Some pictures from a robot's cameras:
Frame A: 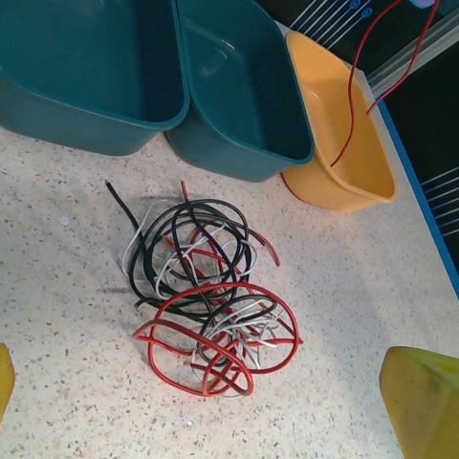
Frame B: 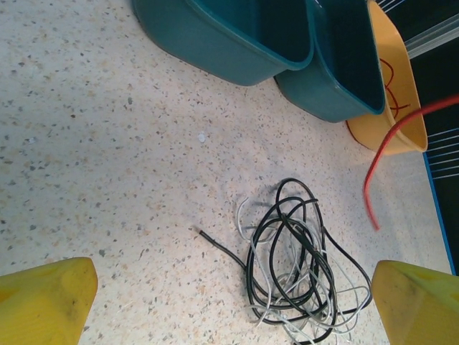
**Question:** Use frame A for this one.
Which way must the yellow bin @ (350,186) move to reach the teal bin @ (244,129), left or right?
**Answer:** left

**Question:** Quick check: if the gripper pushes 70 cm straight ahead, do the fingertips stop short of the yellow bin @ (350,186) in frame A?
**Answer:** no

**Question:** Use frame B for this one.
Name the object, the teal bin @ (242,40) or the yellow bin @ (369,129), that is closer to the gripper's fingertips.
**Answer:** the teal bin

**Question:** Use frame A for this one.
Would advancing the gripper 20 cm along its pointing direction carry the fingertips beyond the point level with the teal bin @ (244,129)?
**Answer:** no

